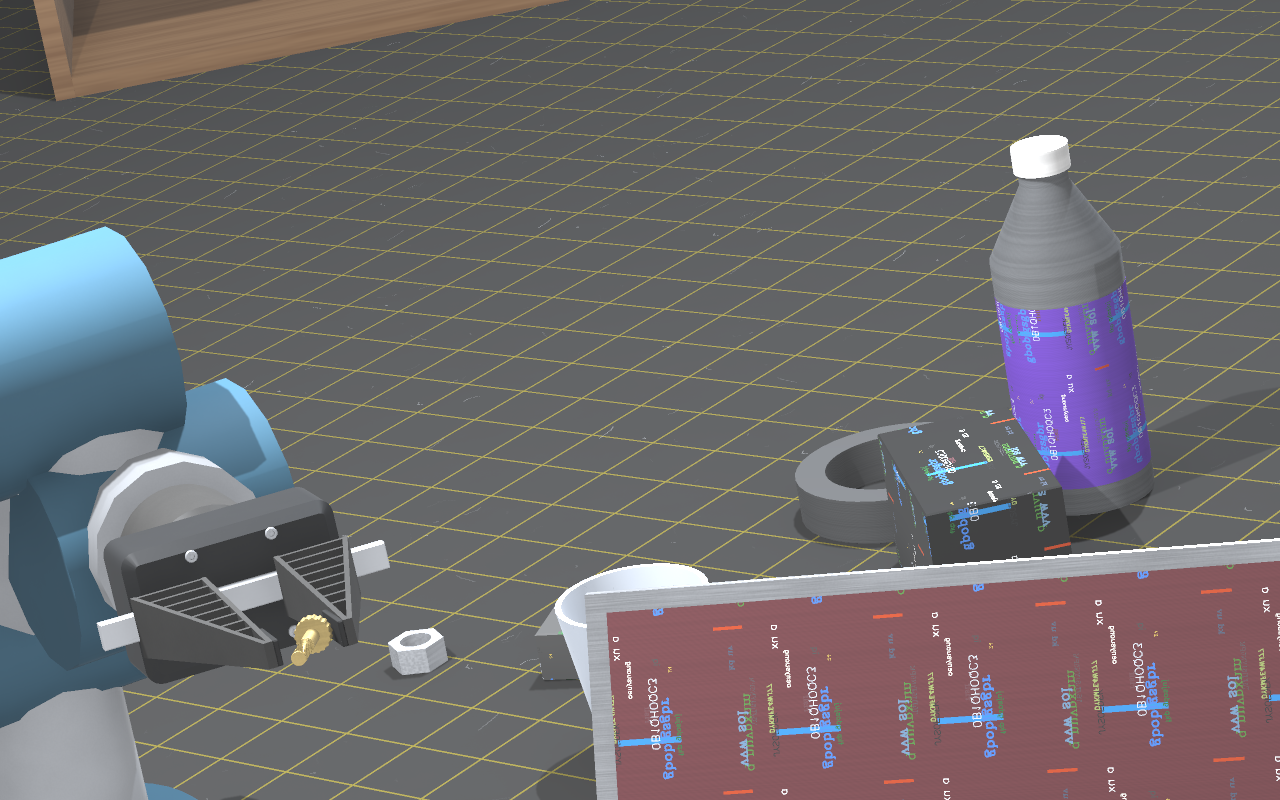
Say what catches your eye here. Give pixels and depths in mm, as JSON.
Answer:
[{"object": "bottle", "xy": [1070, 335], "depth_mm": 2420}, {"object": "box", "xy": [971, 492], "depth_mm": 2318}]

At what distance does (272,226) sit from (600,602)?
1284 mm

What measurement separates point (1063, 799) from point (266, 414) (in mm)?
1039

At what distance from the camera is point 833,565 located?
96.48 inches

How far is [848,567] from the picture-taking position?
2.444 metres

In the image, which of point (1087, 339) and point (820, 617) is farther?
point (1087, 339)

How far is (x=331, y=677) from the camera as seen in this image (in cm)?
242.6

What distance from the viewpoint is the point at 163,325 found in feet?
6.584

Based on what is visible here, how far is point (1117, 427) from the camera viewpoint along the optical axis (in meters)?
2.443

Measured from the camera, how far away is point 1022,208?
2420 mm

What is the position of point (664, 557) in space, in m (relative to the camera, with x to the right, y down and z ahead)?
(0.013, 0.084, 2.501)

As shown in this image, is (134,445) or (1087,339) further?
(1087,339)

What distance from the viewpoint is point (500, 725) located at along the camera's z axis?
233.2 cm

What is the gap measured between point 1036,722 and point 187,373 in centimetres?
114.0

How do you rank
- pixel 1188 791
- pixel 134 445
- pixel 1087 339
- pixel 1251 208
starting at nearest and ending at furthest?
1. pixel 1188 791
2. pixel 134 445
3. pixel 1087 339
4. pixel 1251 208

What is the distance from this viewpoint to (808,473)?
2513mm

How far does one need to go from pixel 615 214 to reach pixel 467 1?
55.2cm

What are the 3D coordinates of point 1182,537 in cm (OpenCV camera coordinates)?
(27.8, 7.1, 240.5)
